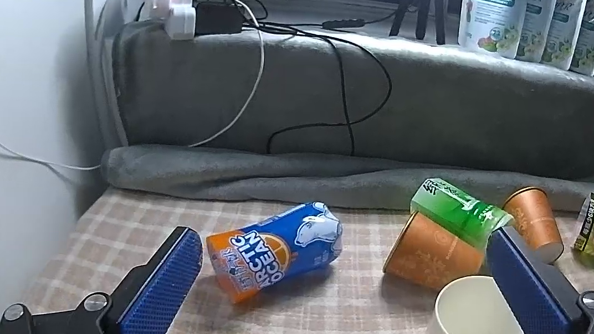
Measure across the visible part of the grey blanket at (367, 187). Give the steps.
Physical size ≈ 6.5 cm
Edge pixels: (366, 208), (369, 158)
Apparent size = √((369 − 366)² + (208 − 158)²) = 50 px
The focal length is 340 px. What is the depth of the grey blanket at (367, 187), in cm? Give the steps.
Distance from the camera = focal length × physical size / apparent size = 340 × 6.5 / 50 = 44.2 cm
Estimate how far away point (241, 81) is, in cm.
40.2
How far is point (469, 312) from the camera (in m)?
0.22
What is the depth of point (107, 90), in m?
0.39
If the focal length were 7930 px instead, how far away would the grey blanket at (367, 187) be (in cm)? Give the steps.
Distance from the camera = focal length × physical size / apparent size = 7930 × 6.5 / 50 = 1030.9 cm
